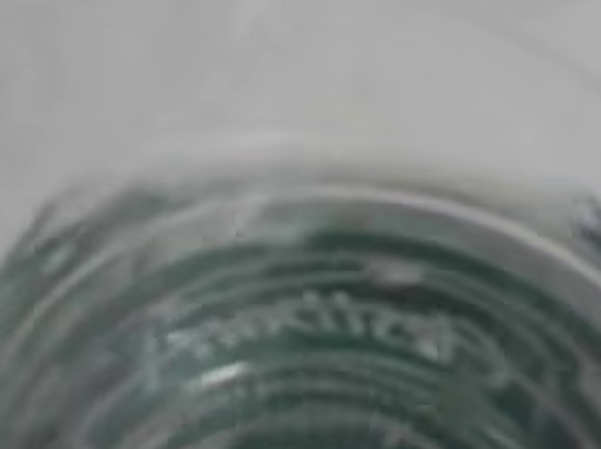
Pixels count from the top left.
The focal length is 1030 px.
Camera-to-spot at 15,3 range? [inches] Leave out the unit.
13.1
Is the spot at 158,99 less than 5.9 inches out from the lens?
No
How far would I have to move to get from the spot at 282,156 to the spot at 188,129 in a straight line? [inches] Leave out the unit.
1.1
Depth of the spot at 282,156 from the viewer? [inches] Leave out the unit.
10.6
What's the z-distance of the spot at 547,196 from the camera? [inches] Leave out the unit.
10.1
I need to know if the spot at 188,129 is closer than 4.5 inches to the camera.
No
Distance between the spot at 547,196 and the spot at 158,99 please
[inches] Leave out the unit.
4.4
In this picture, how far from the camera is the spot at 265,143? [inches] Leave out the unit.
10.8
